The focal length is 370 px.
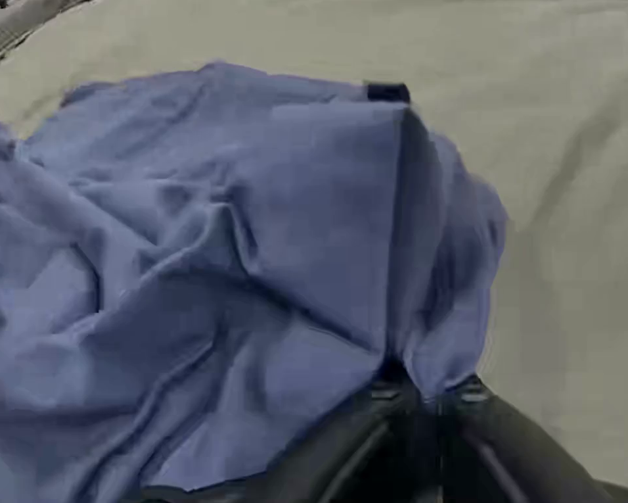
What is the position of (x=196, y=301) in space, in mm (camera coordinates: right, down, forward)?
(-42, 18, 132)

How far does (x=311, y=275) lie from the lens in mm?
122

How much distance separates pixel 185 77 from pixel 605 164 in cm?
29.5

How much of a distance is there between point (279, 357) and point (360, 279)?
3.7 cm

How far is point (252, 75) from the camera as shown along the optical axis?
0.230m

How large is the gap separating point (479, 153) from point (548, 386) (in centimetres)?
12.5

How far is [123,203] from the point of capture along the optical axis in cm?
16.4

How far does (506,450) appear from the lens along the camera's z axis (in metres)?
0.065

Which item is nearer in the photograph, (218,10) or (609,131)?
(609,131)

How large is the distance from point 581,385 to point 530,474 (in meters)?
0.073

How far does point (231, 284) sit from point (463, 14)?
0.342 metres

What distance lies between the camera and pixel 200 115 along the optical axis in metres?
0.223

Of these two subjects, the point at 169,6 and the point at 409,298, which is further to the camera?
the point at 169,6

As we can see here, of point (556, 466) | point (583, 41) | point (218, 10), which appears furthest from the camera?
point (218, 10)

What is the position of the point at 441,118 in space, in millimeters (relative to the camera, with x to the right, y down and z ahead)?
(73, -79, 204)

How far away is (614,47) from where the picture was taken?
0.760ft

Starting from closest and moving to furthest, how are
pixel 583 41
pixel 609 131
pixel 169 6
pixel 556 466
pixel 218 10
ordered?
1. pixel 556 466
2. pixel 609 131
3. pixel 583 41
4. pixel 218 10
5. pixel 169 6

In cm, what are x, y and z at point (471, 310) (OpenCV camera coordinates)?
(5.0, 2.0, 11.4)

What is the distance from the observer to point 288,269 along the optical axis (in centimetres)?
12.4

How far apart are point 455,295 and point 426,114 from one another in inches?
5.36

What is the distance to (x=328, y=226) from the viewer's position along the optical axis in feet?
0.405

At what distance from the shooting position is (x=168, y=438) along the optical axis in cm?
11.9

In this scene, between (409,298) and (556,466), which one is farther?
(409,298)
